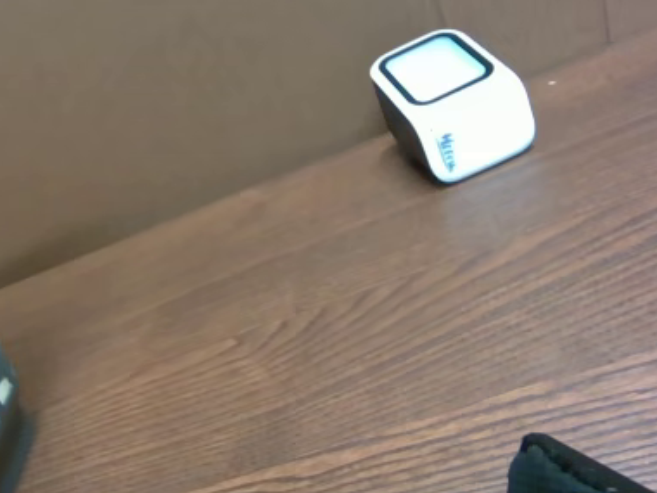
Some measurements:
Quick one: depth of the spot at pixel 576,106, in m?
About 0.523 meters.
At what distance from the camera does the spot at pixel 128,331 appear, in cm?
About 46.5 centimeters.
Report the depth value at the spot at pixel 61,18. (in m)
About 0.530 meters.
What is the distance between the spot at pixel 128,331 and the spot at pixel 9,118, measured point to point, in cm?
About 29.9 centimeters.
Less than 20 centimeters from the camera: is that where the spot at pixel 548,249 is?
No.
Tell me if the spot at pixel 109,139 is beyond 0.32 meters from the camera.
Yes.
